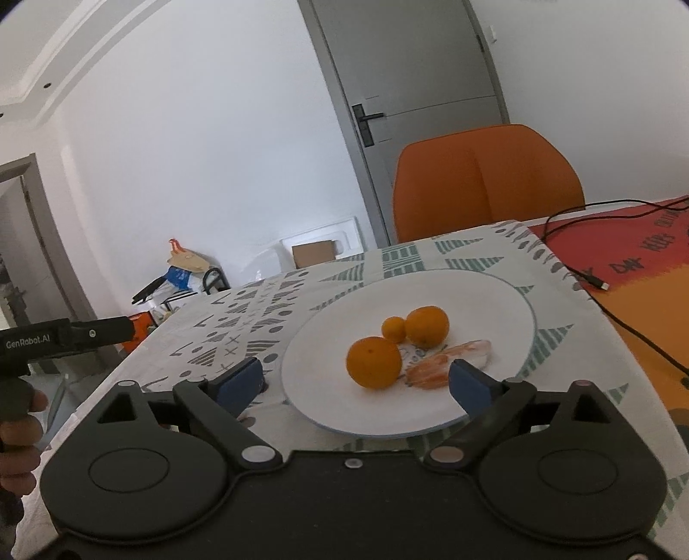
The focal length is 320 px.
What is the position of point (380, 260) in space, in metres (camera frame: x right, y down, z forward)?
(0.042, -0.039, 0.507)

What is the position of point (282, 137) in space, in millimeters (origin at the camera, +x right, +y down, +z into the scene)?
(-394, -811, 1610)

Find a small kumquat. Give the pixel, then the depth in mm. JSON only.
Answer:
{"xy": [393, 328], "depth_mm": 288}

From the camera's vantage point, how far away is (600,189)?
32.55 inches

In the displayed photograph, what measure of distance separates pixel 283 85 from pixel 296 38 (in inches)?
11.42

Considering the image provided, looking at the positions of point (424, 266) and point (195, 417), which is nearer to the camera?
point (195, 417)

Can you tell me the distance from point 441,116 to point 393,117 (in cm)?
25.4

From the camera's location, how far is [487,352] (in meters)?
0.227

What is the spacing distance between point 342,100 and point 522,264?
149.7 cm

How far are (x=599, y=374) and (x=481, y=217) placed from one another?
2.018 ft

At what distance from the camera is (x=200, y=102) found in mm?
1541

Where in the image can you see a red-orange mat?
(637, 276)

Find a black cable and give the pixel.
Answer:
[646,340]

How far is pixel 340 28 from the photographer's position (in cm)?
130.4

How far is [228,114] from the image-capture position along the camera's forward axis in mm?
1569

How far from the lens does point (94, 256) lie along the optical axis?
2.083 metres

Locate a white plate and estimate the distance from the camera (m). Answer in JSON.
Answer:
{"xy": [495, 297], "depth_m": 0.263}

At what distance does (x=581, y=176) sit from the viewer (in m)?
0.931

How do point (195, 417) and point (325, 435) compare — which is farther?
point (325, 435)

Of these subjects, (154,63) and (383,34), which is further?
(154,63)

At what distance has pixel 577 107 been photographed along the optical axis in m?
0.778
